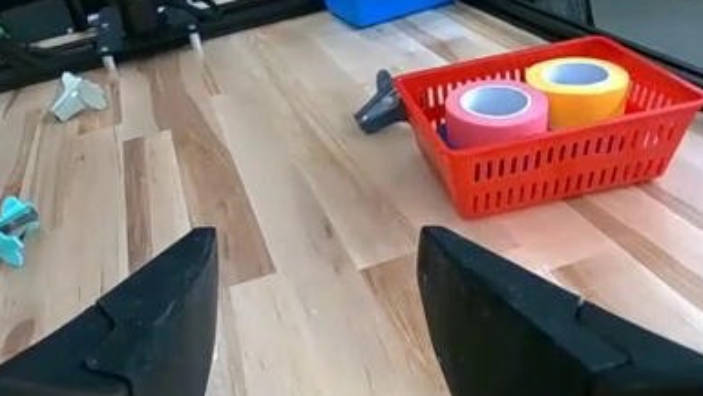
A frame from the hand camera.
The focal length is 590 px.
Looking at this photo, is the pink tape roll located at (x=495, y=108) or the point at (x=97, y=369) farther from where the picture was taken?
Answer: Looks like the pink tape roll located at (x=495, y=108).
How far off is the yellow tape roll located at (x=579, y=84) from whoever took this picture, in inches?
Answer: Around 15.0 inches.
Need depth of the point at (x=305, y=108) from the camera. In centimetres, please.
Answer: It's 52.5 centimetres away.
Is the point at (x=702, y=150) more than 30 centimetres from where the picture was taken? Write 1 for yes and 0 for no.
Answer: 1
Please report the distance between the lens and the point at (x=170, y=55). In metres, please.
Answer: 0.684 metres or so.
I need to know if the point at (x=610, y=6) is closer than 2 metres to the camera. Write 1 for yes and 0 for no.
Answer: 0
